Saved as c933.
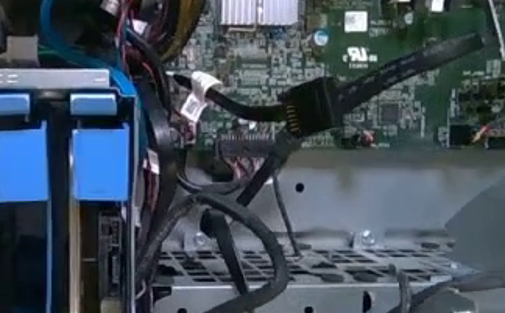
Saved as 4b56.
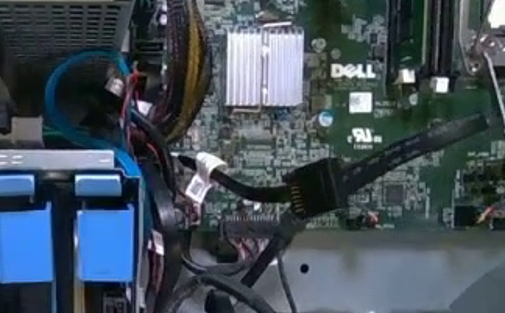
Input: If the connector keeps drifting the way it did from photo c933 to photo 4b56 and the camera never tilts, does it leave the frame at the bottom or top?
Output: bottom
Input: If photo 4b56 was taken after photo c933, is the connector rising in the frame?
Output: no
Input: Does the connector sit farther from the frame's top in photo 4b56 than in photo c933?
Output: yes
